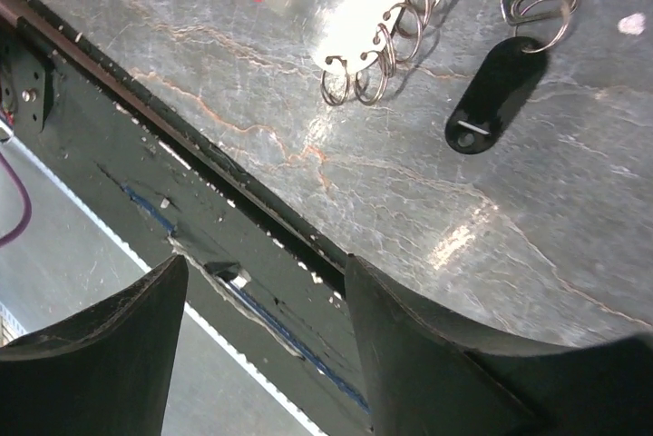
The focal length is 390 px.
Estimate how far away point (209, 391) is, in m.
0.366
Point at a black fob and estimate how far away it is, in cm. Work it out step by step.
Pixel: (493, 94)
Edge pixels: (472, 80), (519, 109)
Apparent span = sqrt((519 - 472)**2 + (109 - 80)**2) = 55 px
Real span ~ 2.2 cm
Depth = focal length * real span / apparent span = 390 * 2.2 / 55 = 15.6 cm
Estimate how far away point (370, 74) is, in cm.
18.3
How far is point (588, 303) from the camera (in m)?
0.171
